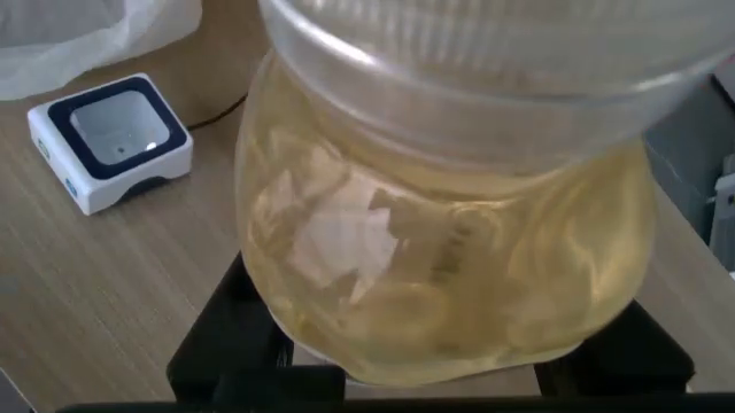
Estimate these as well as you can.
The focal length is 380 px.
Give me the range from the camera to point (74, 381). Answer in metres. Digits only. 0.309
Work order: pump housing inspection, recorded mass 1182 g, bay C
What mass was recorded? 1182 g
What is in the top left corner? A whitish plastic bag
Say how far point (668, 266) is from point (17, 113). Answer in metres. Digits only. 0.622
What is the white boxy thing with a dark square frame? It looks like a small desktop barcode scanner.
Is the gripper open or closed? Open, around a container
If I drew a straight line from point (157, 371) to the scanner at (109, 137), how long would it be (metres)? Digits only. 0.220
